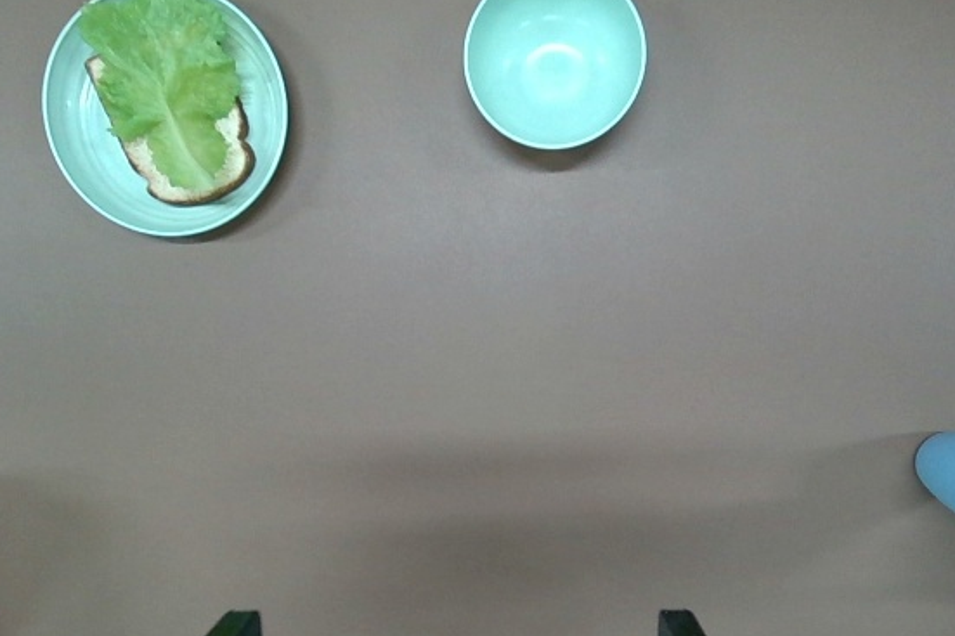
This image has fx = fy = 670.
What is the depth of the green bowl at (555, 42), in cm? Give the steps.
Real size ≈ 13.5 cm
Opposite edges: (465, 54), (645, 54)
Size in the image = 645 - 465 = 180 px
Distance from the camera = focal length × real size / size in the image = 670 × 13.5 / 180 = 50.2 cm
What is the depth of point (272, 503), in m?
0.59
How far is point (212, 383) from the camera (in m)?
0.58
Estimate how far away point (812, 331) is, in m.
0.56
